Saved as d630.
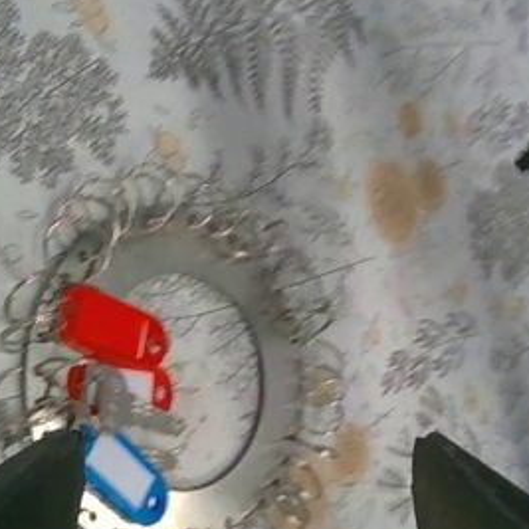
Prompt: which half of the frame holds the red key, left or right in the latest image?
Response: left

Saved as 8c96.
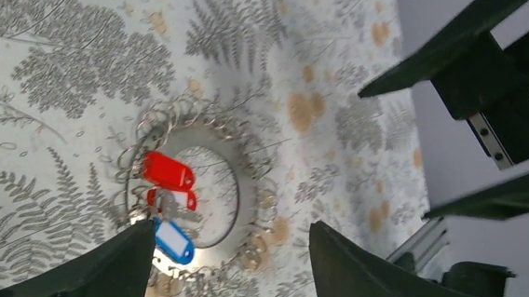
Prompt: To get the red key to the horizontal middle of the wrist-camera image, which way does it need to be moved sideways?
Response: right

